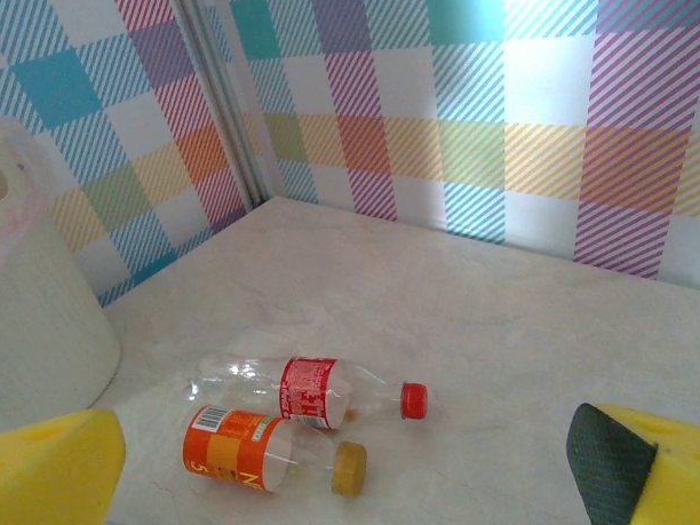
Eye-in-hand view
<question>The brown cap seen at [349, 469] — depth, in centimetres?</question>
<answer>The depth is 34.3 cm.</answer>
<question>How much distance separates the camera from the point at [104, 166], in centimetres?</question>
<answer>Estimated at 69.3 cm.</answer>
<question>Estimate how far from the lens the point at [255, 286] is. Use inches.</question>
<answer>Looks like 25.3 in.</answer>
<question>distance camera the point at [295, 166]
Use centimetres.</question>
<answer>Approximately 80.8 cm.</answer>
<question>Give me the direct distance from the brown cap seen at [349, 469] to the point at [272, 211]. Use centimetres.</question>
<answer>It comes to 57.1 cm.</answer>
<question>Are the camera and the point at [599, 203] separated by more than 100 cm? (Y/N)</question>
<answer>N</answer>
